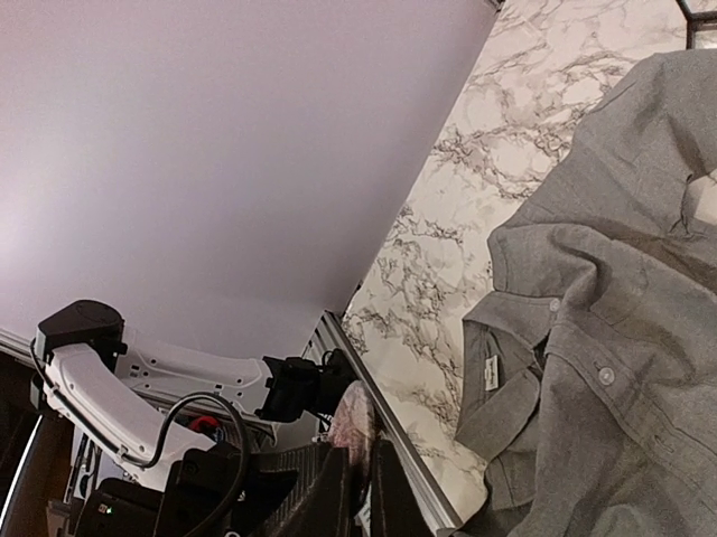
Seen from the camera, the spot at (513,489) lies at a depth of 27.0 centimeters.
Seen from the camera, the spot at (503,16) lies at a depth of 54.7 centimeters.
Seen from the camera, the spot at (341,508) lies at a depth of 6.6 centimeters.
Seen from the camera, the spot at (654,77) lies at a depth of 23.2 centimeters.
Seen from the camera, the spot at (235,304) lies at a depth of 69.0 centimeters.
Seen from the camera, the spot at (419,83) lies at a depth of 65.3 centimeters.
